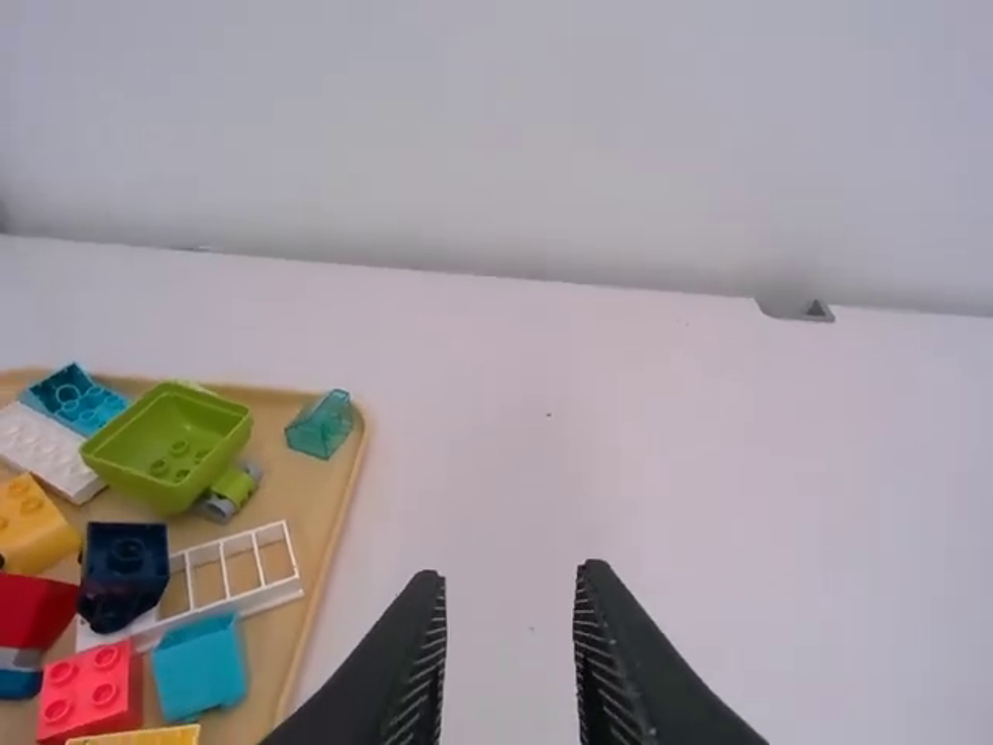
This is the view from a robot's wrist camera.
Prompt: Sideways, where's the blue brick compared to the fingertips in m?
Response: Approximately 0.279 meters to the left.

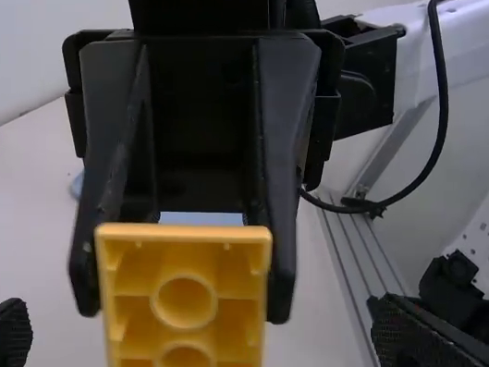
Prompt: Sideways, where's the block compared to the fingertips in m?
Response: Approximately 0.003 meters to the left.

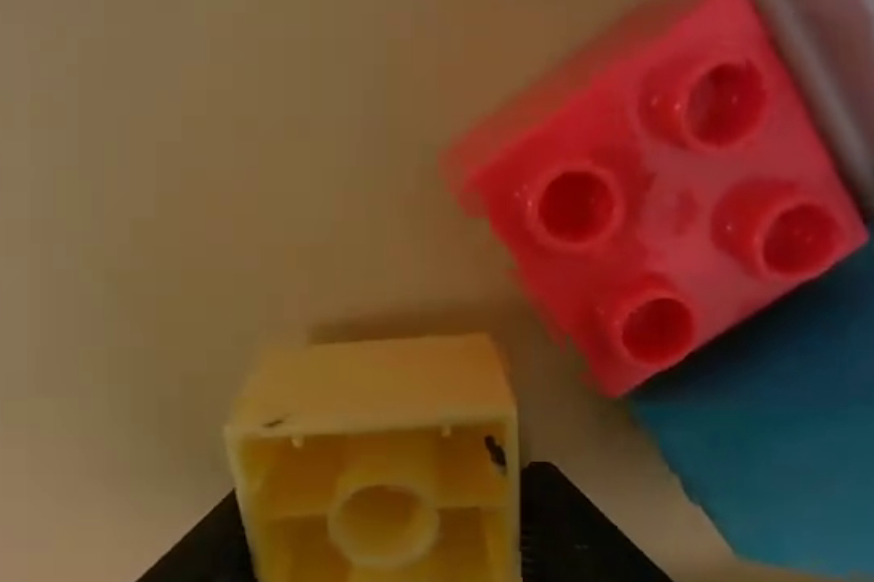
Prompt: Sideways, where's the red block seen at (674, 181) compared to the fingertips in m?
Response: Approximately 0.027 meters to the right.

